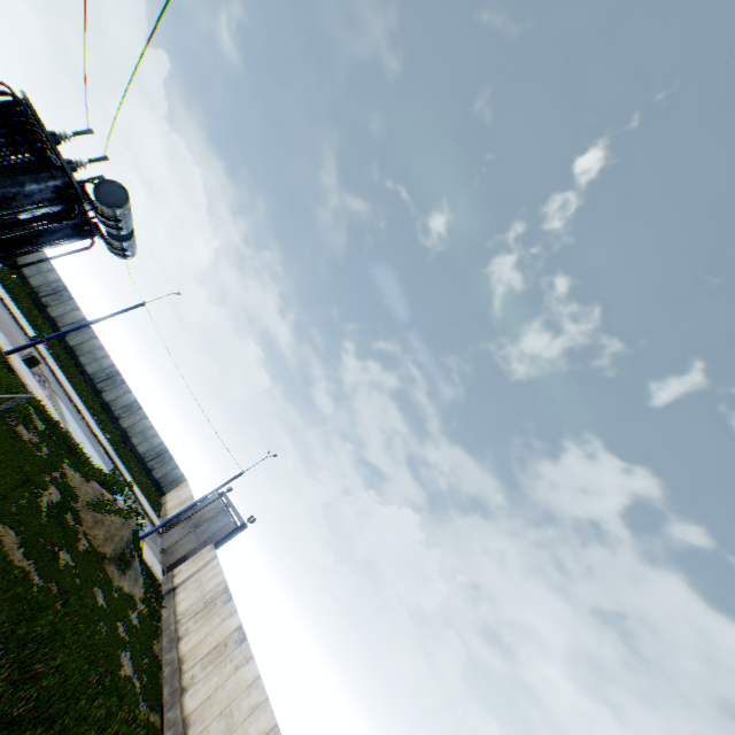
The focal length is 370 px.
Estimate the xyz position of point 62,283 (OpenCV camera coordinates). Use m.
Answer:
(-34.85, -9.65, 42.00)

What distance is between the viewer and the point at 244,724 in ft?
41.6

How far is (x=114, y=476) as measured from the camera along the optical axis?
822 inches

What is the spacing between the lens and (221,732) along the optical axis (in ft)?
42.0

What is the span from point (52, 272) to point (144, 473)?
25.0 meters

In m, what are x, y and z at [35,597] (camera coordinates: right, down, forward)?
(-10.18, 7.05, 11.26)

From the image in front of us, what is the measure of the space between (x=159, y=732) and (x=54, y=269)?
46673mm

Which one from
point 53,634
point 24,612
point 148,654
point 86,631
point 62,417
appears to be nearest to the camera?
point 24,612

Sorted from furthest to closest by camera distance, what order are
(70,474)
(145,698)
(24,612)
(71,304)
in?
(71,304) → (70,474) → (145,698) → (24,612)

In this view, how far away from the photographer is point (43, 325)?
35281 mm

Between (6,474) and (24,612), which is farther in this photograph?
(6,474)

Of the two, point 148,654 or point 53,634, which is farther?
point 148,654

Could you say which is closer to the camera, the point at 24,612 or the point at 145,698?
the point at 24,612

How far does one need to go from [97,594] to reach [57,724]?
711 centimetres

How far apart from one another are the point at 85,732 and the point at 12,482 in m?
8.51

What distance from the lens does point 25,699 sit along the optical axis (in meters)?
8.91

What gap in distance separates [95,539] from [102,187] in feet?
54.8

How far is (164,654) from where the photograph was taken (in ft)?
58.6

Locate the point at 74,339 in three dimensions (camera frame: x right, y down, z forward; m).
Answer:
(-33.66, -3.23, 42.16)

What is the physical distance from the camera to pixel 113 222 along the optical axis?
10055mm

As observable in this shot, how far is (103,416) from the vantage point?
124 feet

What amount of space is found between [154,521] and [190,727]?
23734 mm

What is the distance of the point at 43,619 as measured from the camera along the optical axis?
10703 millimetres
